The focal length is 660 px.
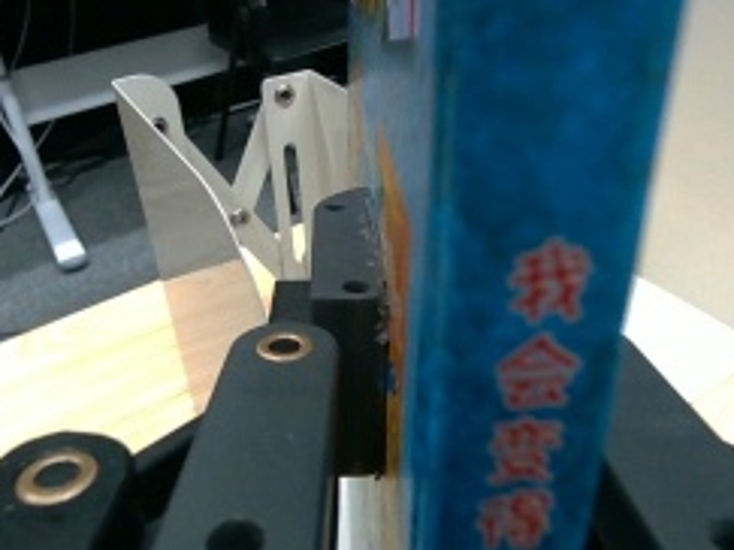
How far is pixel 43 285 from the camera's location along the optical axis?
1589 millimetres

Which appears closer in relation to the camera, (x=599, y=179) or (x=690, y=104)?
(x=599, y=179)

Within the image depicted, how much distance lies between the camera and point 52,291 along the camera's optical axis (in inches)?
61.59

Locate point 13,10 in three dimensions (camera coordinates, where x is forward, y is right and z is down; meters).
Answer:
(1.769, -0.978, -0.731)

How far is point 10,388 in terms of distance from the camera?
360mm

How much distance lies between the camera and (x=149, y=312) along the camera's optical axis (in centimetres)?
40.8

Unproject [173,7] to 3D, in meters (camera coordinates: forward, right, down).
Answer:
(2.004, -0.601, -0.831)

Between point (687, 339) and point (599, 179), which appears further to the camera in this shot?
point (687, 339)

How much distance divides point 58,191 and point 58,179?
0.069 m

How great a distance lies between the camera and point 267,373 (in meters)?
0.072

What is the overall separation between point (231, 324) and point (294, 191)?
141 mm

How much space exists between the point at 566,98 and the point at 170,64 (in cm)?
198.1

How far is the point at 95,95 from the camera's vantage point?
1.726 meters

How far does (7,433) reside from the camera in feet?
1.095

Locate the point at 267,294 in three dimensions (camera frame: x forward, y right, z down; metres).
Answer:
(0.411, -0.063, 0.012)

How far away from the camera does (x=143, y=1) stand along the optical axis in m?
1.947

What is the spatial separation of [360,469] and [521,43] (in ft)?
0.214

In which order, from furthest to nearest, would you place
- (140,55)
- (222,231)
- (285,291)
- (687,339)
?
(140,55)
(687,339)
(222,231)
(285,291)

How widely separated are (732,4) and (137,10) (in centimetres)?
198.2

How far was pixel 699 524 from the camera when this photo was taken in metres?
0.053

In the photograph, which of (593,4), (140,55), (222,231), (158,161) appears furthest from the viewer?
(140,55)

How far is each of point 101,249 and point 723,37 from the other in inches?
64.93

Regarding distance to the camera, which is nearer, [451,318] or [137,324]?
[451,318]
